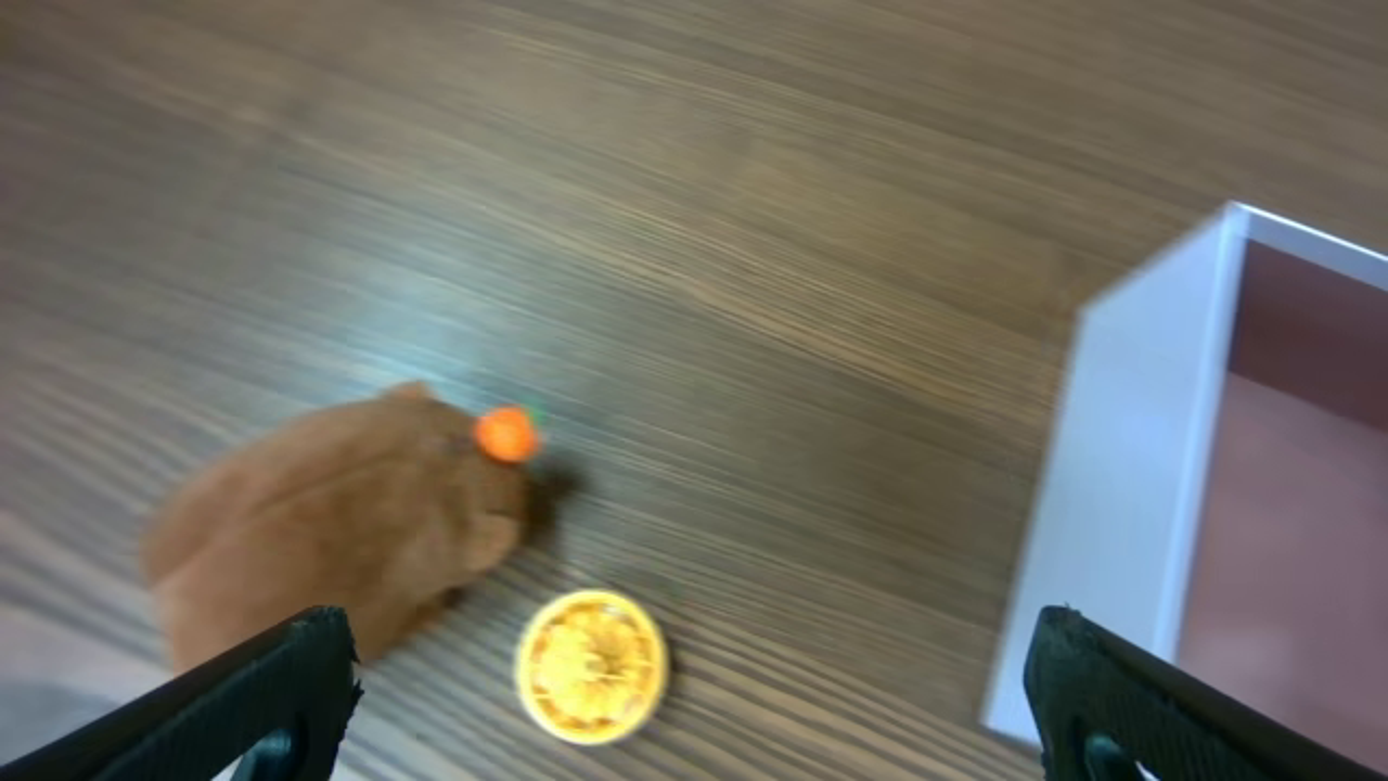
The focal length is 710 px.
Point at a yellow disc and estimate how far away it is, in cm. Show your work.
Pixel: (590, 654)
Edge pixels: (517, 667), (666, 667)
Size in pixels = 666 − 517 = 149 px
True size ≈ 5.2 cm
Depth = focal length × true size ÷ size in pixels = 710 × 5.2 ÷ 149 = 24.8 cm
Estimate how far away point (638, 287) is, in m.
0.315
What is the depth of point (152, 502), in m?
0.274
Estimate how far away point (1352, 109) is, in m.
0.375
